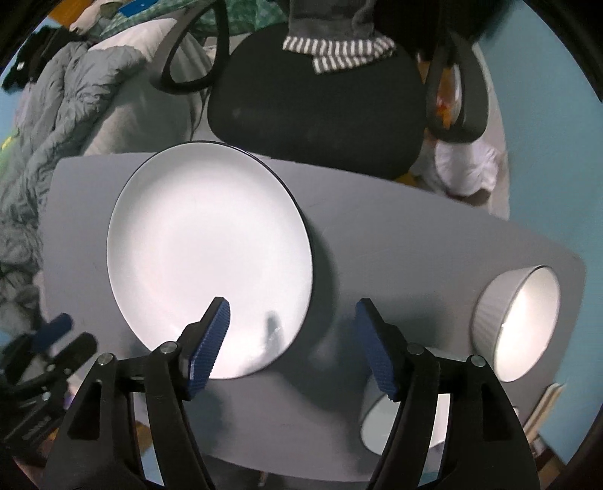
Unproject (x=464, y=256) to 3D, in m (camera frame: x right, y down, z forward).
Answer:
(0.156, 0.011, 0.168)

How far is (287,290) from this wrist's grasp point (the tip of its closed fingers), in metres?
0.020

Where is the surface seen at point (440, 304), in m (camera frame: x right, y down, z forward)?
(0.133, 0.054, 0.173)

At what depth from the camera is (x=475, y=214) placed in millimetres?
165

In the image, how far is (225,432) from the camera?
0.201 meters

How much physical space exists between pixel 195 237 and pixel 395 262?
6.32 inches

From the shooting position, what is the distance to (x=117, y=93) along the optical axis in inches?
18.10

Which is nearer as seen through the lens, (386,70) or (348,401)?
(348,401)

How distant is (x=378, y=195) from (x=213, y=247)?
5.34 inches

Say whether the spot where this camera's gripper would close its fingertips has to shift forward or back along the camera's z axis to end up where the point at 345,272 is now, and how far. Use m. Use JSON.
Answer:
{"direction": "forward", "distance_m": 0.051}

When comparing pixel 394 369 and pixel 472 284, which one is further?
pixel 472 284

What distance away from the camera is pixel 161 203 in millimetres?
161

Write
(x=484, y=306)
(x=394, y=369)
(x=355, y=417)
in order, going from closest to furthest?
(x=394, y=369) → (x=484, y=306) → (x=355, y=417)

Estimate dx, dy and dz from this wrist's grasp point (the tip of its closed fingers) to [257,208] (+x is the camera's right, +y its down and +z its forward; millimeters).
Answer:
(-23, -60, 22)

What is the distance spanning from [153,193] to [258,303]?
11.6 cm

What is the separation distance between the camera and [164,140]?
0.748m

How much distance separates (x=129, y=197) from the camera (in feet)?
0.485

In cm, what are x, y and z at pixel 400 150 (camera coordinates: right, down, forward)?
(20.6, -17.6, 38.1)

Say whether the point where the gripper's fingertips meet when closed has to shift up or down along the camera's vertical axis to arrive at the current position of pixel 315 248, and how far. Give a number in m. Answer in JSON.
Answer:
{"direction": "up", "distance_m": 0.033}

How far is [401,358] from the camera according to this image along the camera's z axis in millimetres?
69

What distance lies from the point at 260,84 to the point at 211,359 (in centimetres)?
49.0

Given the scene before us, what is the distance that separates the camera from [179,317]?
0.580 ft

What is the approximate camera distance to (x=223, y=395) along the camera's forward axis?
19.8cm

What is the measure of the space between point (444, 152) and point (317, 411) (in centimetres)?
63.7

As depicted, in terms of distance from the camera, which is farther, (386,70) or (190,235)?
(386,70)

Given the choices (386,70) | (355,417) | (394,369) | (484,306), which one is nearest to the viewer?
(394,369)

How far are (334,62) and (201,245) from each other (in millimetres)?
457
